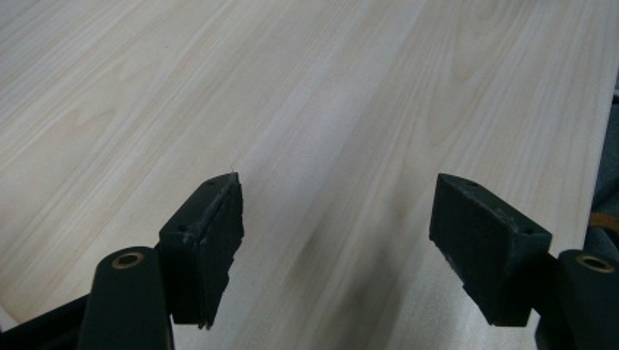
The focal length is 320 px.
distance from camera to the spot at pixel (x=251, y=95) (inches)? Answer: 7.0 in
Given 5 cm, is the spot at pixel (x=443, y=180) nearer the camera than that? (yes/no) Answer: no
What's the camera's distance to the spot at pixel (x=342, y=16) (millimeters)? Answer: 199 mm
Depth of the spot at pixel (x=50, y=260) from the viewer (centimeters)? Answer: 14.6 cm
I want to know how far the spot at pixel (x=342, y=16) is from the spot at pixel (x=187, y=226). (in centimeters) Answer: 17.6 cm
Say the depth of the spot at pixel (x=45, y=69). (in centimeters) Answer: 20.3 cm
